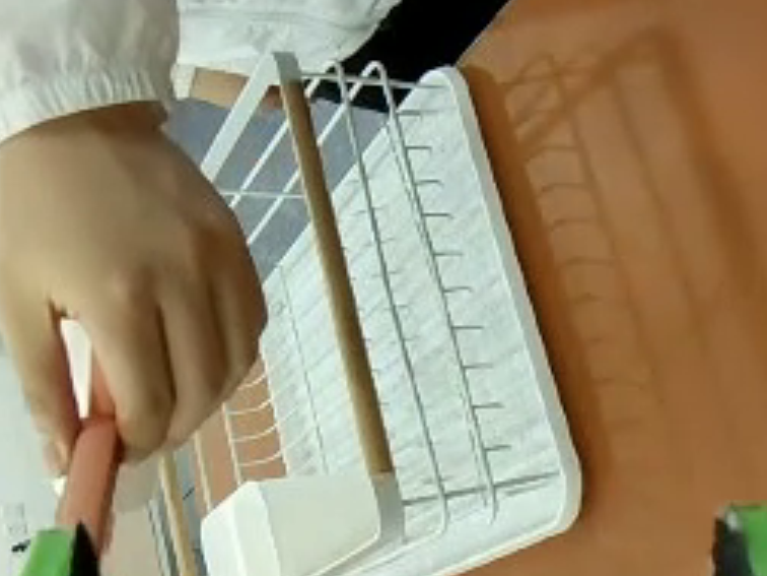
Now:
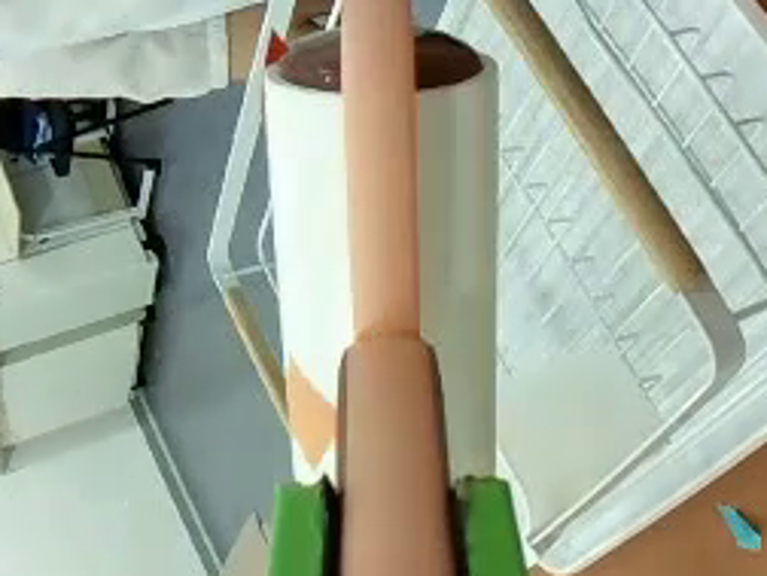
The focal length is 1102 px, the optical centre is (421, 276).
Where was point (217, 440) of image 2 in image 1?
hidden
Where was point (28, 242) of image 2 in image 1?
hidden
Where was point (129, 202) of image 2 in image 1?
hidden
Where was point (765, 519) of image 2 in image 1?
out of view
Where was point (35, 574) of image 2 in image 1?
out of view
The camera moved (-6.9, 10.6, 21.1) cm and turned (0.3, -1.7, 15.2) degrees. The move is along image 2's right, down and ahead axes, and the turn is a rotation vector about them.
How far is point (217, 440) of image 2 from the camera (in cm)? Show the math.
Same point in image 1: hidden, so can't triangulate
Depth by eye ≈ 462.6 cm
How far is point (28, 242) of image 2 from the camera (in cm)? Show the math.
Same point in image 1: hidden, so can't triangulate
Depth by eye ≈ 422.5 cm
